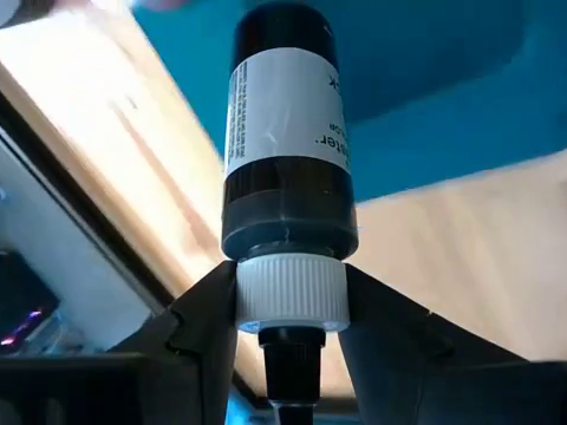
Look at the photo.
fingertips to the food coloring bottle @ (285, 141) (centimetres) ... 4.1
